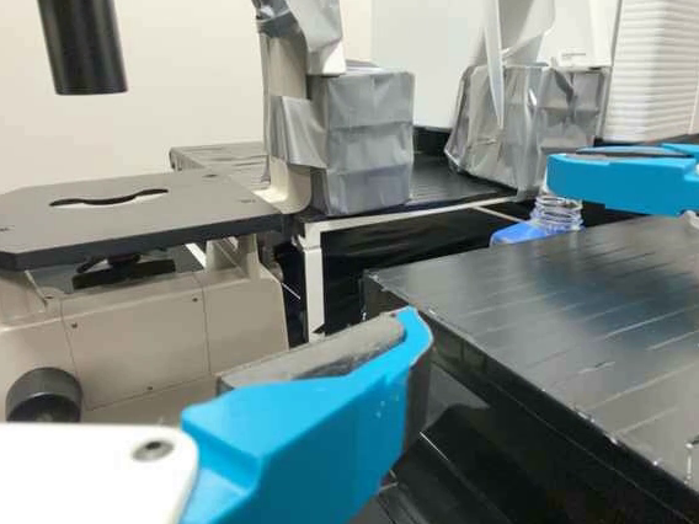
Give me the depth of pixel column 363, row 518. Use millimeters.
Around 353 mm.

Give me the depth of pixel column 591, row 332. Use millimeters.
Around 252 mm.

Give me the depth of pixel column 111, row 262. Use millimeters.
Around 399 mm.

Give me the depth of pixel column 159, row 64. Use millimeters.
Around 970 mm.

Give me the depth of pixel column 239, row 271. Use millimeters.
Around 412 mm.

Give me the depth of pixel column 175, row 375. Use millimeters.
Around 397 mm.

